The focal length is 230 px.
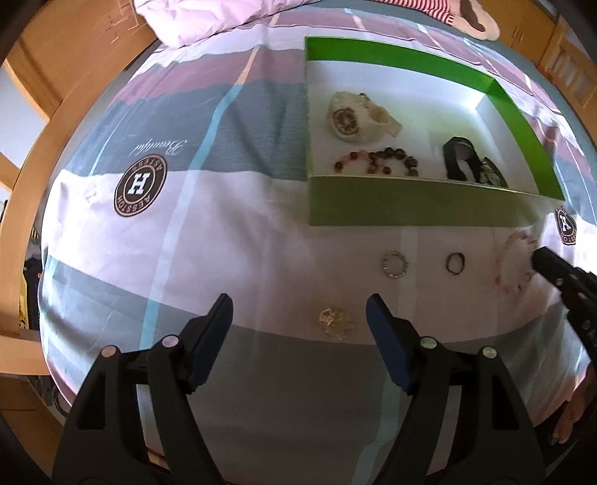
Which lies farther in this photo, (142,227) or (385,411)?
(142,227)

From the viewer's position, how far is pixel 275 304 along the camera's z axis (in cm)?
16.7

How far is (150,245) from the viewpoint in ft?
0.615

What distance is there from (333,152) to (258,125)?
0.294 feet

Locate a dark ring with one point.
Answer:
(456,262)

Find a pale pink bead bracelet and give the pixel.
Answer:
[513,261]

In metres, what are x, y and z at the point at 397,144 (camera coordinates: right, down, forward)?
(0.104, -0.097, 0.211)

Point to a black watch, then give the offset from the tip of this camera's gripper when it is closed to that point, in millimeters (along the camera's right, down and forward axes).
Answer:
(461,155), offset (179, -125, 63)

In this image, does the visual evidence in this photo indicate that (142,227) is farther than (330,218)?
Yes

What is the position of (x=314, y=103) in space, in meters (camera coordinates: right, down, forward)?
(0.019, -0.156, 0.235)

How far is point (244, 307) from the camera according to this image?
0.549 feet

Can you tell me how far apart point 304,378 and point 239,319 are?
0.219ft

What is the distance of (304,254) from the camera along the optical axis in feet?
0.587

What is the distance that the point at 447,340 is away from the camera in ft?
0.485

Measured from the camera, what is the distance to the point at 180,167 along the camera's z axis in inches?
8.47

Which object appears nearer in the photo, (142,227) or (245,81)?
(142,227)

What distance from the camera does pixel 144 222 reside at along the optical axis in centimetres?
19.6

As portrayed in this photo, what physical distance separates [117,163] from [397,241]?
34.7 cm

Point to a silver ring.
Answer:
(394, 264)

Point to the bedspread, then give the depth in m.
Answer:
[186, 243], 0.187 m

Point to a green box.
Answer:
(410, 212)

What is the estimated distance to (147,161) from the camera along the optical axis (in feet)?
0.731

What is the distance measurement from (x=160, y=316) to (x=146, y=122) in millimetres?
271
